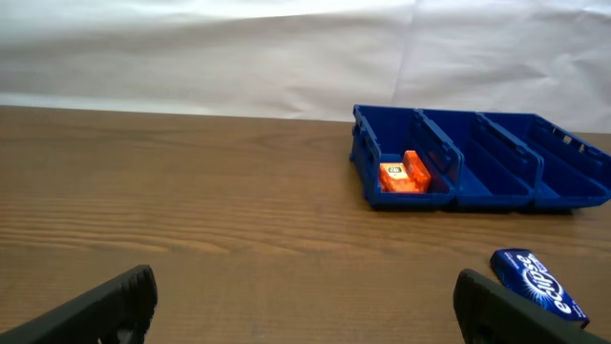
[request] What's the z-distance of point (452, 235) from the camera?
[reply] 35.6 centimeters
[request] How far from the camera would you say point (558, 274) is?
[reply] 31.7 centimeters
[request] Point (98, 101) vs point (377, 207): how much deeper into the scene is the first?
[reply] 18.5 centimeters
